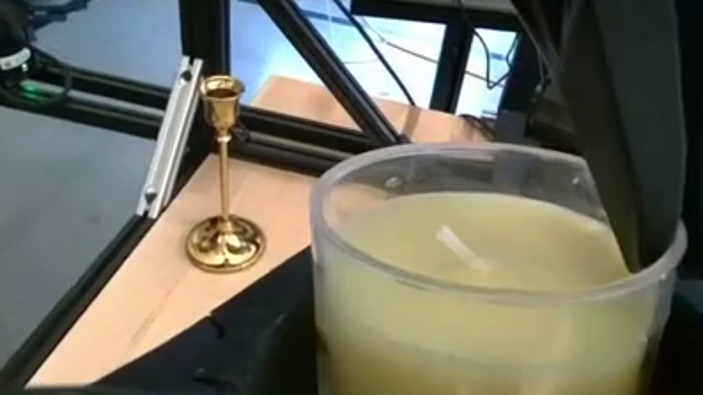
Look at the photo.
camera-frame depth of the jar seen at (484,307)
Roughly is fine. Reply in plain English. In camera coordinates, the jar seen at (484,307) has a depth of 0.06 m.
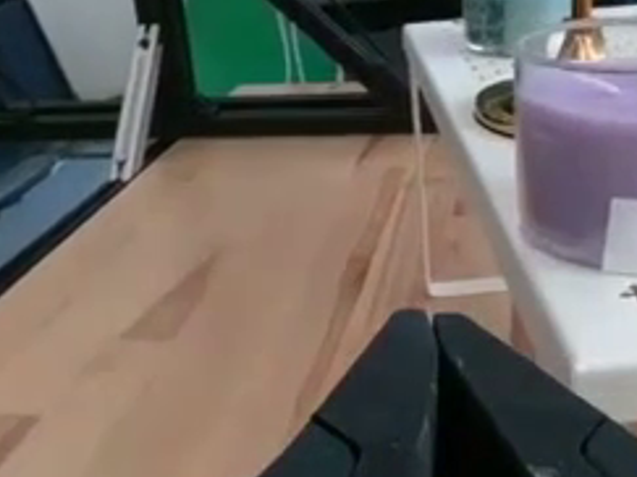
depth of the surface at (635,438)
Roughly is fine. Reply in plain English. In camera coordinates, the surface at (635,438) has a depth of 0.07 m.
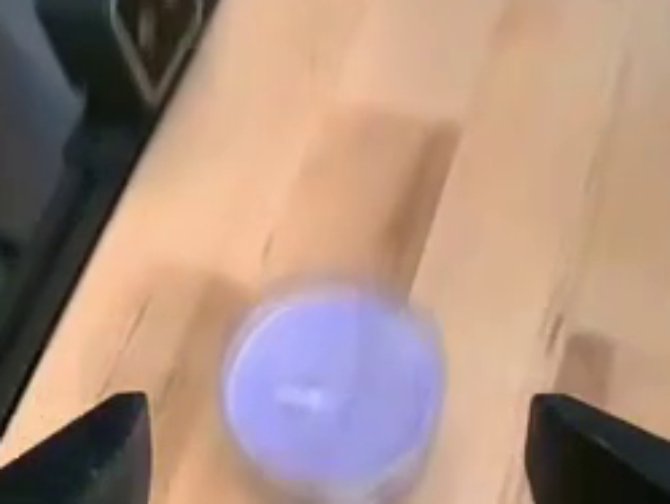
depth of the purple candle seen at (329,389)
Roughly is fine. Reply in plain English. In camera coordinates, the purple candle seen at (329,389) has a depth of 0.20 m.
